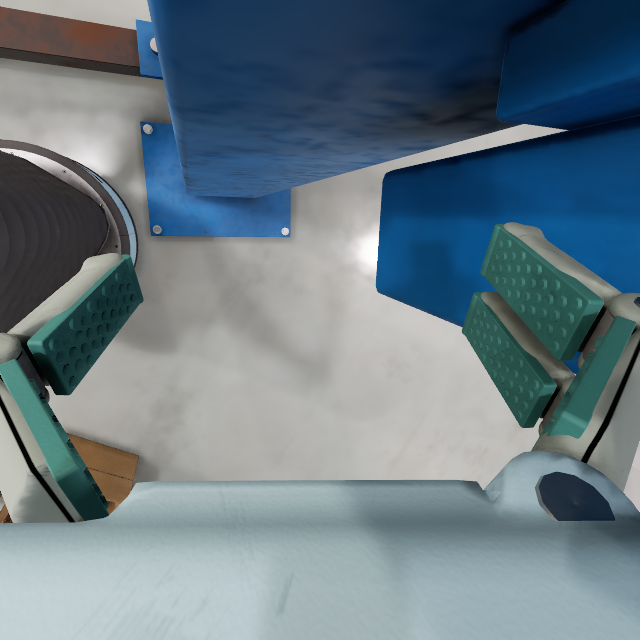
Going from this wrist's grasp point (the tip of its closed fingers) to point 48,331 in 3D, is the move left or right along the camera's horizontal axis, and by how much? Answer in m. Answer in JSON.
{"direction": "left", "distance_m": 0.061}

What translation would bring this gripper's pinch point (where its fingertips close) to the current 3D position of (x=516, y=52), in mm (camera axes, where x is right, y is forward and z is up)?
(74, 0, 81)

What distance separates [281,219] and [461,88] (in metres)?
1.25

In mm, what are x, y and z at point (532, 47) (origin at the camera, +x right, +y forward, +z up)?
(73, 124, 93)

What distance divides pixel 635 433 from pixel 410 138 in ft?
1.01

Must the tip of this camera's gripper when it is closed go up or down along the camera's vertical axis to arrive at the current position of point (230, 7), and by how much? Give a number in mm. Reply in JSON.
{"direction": "up", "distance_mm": 92}

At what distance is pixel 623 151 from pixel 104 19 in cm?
147.7

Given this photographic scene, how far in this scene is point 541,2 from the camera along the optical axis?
4.56 inches

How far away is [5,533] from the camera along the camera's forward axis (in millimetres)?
36

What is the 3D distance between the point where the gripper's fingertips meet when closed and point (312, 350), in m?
1.48

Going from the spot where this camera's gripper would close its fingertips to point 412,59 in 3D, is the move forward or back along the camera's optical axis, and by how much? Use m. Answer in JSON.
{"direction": "forward", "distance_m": 0.029}

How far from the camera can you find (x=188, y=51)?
157 mm

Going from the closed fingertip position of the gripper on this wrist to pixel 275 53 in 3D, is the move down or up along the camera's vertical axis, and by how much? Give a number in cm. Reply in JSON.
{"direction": "up", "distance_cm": 10.1}

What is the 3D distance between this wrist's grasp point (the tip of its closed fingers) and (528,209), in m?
0.11

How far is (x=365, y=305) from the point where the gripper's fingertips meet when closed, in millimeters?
1511

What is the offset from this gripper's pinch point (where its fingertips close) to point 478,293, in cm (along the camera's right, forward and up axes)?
(6.2, 0.3, -0.5)

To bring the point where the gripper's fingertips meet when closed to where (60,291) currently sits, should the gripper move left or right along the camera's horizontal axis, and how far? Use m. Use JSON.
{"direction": "left", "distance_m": 0.069}

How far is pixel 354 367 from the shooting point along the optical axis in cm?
169.3

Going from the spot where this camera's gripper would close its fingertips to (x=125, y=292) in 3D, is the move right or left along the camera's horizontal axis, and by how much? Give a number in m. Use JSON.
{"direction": "left", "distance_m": 0.061}

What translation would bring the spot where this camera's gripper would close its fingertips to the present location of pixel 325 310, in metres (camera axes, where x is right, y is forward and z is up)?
(0.028, 1.438, 0.027)
